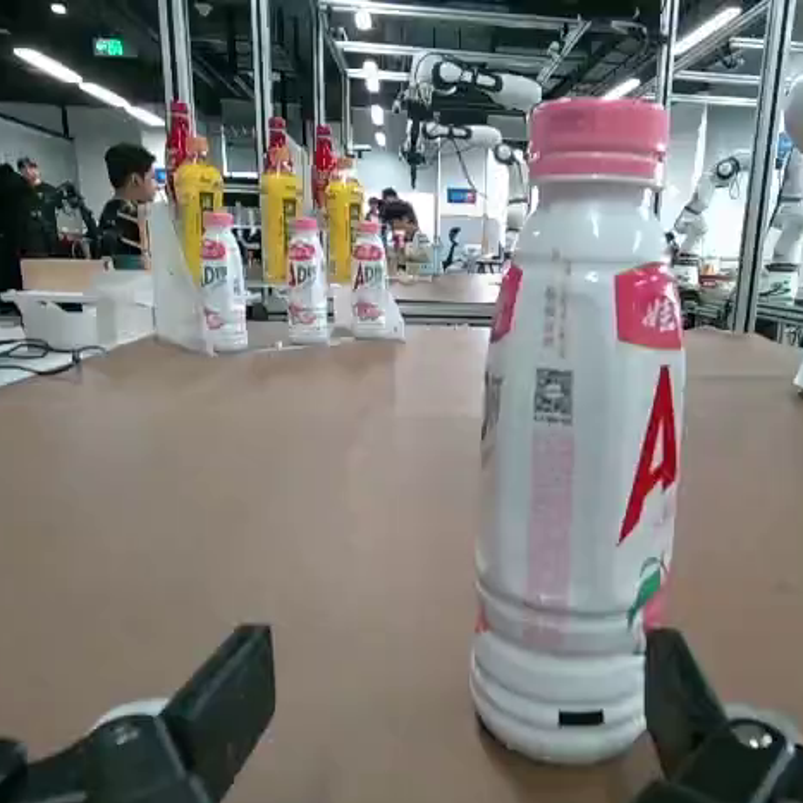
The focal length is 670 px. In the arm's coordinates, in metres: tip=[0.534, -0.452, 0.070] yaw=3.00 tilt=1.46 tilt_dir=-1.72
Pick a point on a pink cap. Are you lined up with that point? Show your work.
Pink cap: pixel (582, 136)
Going straight down, the gripper lands: below the image
Error right in the image ≈ 0.028 m
Error up in the image ≈ 0.049 m
Image right, in the arm's axes = (cos(yaw), sin(yaw)) = (cos(3.00), sin(3.00)) = (-0.990, 0.141)
Image up, in the arm's axes = (-sin(yaw), cos(yaw)) = (-0.141, -0.990)
Move = error right * image right + error up * image up = 0.028 * (-0.990, 0.141) + 0.049 * (-0.141, -0.990) = (-0.035, -0.045) m
Goal = tip + move = (0.534, -0.452) + (-0.035, -0.045) = (0.499, -0.497) m
Length of the move = sqrt((-0.035)^2 + (-0.045)^2) = 0.057 m
Lined up (within 0.02 m)? 0.057 >= 0.02, so no
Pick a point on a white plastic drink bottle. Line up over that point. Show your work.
White plastic drink bottle: pixel (585, 377)
Going straight down, the gripper lands: below the image
Error right in the image ≈ 0.031 m
Error up in the image ≈ 0.043 m
Image right, in the arm's axes = (cos(yaw), sin(yaw)) = (cos(3.00), sin(3.00)) = (-0.990, 0.141)
Image up, in the arm's axes = (-sin(yaw), cos(yaw)) = (-0.141, -0.990)
Move = error right * image right + error up * image up = 0.031 * (-0.990, 0.141) + 0.043 * (-0.141, -0.990) = (-0.037, -0.038) m
Goal = tip + move = (0.534, -0.452) + (-0.037, -0.038) = (0.497, -0.490) m
Length of the move = sqrt((-0.037)^2 + (-0.038)^2) = 0.053 m
Already lined up (within 0.02 m)? 0.053 >= 0.02, so no
